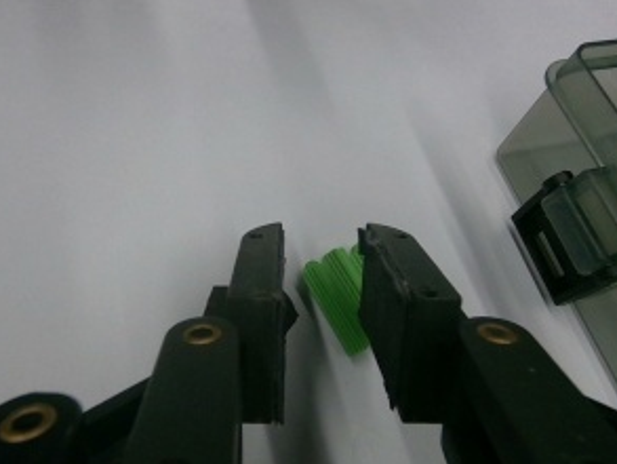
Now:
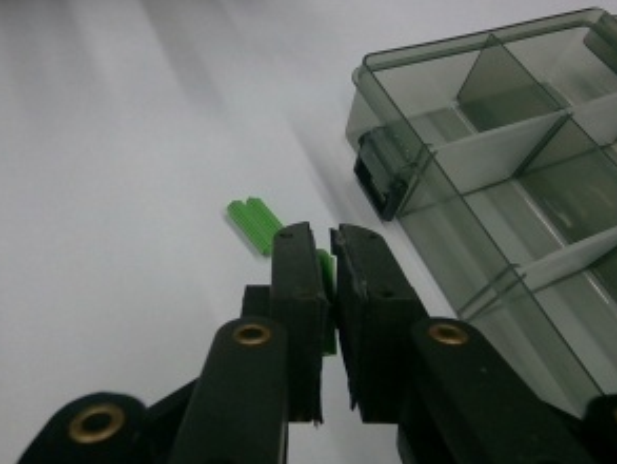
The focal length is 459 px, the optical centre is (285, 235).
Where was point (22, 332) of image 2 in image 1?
hidden
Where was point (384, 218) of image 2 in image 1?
[554, 299]
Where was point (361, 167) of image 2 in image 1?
[531, 219]
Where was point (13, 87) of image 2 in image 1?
[42, 45]
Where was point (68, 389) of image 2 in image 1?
out of view
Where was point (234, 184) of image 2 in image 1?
[335, 219]
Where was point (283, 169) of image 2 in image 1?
[405, 202]
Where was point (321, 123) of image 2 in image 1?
[459, 136]
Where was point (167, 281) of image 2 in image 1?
hidden
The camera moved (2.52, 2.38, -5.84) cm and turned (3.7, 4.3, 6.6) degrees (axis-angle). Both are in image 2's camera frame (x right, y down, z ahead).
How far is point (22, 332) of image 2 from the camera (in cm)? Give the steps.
Same point in image 1: hidden, so can't triangulate
Estimated depth ≈ 15.2 cm
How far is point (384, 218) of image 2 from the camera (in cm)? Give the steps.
Same point in image 1: (554, 299)
Lens distortion: small
Corrected for the turn = (554, 299) rotated by (-3.7, -4.3, -6.6) degrees = (519, 298)
Parallax in x = 519 - 384 = 135 px
Pixels from centre = 519 - 285 = 234 px
Depth = (focal length × move right - pixels from centre × move ahead) / parallax = (459 × 2.52 - 234 × (-5.84)) / 135 = (1156.68 - (-1366.56)) / 135 = 2523.24 / 135 = 18.7 cm
